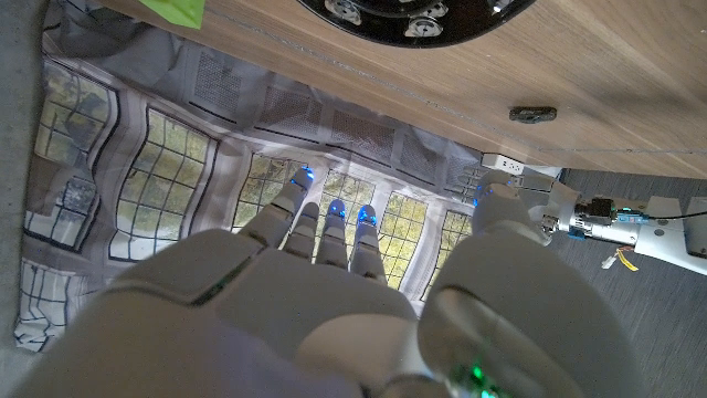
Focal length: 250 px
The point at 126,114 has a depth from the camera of 61 cm.
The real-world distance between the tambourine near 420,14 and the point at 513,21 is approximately 10 cm.
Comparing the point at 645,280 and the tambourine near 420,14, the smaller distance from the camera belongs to the tambourine near 420,14.
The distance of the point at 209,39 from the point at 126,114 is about 27 cm.
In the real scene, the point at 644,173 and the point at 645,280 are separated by 134 cm, point to point.
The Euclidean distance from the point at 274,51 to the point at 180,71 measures 31 cm.
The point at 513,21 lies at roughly 26 cm from the camera.
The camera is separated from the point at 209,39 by 60 cm.
